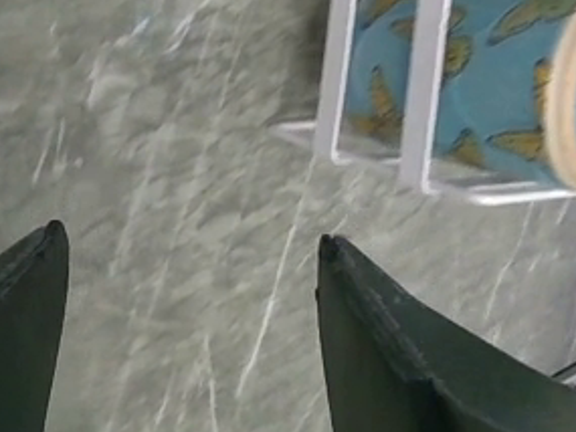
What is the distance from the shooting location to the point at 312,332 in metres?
0.48

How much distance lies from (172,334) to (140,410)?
0.140 ft

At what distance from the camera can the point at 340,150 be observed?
374mm

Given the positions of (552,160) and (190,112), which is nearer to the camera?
(552,160)

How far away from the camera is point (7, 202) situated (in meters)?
0.33

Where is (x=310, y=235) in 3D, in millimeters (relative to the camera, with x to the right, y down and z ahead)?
(12, 10, 456)

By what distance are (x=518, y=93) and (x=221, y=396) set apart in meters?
0.24

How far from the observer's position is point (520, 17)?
30.6 cm

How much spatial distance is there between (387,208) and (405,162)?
0.523ft

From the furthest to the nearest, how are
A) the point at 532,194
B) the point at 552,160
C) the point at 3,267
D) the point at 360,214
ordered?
the point at 360,214
the point at 532,194
the point at 552,160
the point at 3,267

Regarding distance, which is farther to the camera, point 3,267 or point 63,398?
point 63,398

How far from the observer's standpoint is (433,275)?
0.54 metres

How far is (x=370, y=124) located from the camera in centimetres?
37.1

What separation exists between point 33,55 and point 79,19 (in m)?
0.03

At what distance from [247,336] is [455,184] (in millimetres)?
165

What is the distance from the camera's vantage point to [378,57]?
0.35m

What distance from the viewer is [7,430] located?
0.363 feet

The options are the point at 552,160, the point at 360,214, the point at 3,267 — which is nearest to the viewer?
the point at 3,267

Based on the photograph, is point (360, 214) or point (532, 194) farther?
point (360, 214)

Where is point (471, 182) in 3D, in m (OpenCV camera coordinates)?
(0.075, -0.014, 0.334)

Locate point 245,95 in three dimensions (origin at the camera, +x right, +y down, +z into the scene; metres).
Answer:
(-0.022, -0.061, 0.399)

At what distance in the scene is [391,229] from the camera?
1.648 feet

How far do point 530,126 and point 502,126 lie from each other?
0.53 inches
